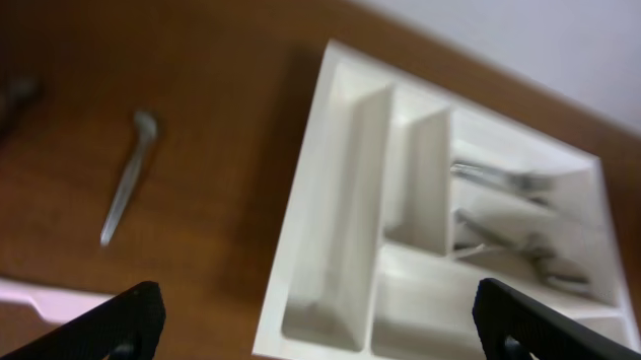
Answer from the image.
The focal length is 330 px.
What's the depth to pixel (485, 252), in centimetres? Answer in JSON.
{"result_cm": 41.1}

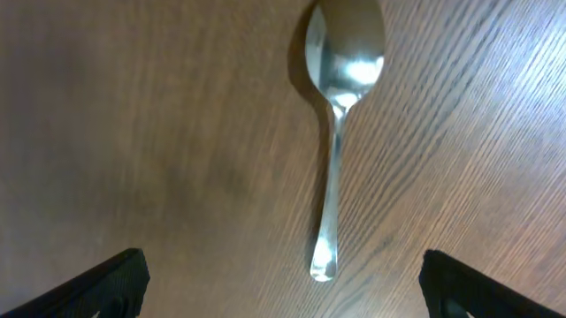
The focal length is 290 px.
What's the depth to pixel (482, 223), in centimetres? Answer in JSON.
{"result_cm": 18.6}

